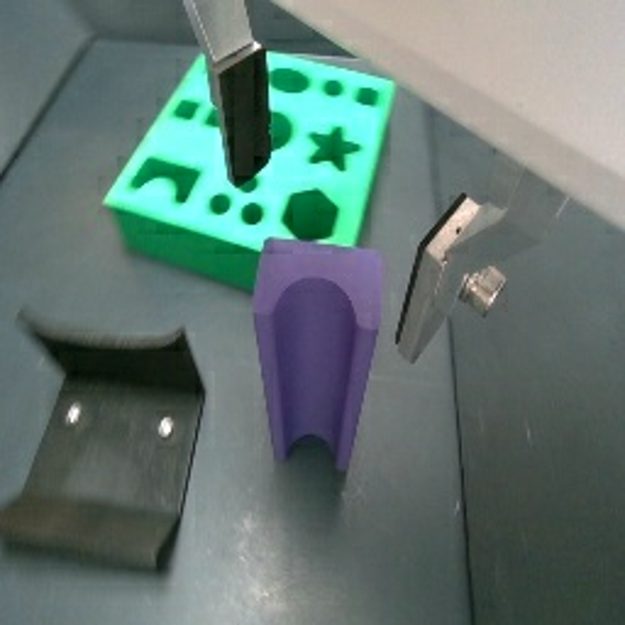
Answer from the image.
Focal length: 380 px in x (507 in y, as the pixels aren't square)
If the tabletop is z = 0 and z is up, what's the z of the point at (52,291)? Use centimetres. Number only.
0.0

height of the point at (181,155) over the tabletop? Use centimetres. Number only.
4.9

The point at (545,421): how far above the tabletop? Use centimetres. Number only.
5.5

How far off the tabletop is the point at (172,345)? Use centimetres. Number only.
6.5

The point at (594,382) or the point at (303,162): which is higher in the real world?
point at (594,382)

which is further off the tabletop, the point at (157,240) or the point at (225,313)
point at (157,240)

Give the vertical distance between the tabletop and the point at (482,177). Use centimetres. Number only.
4.3

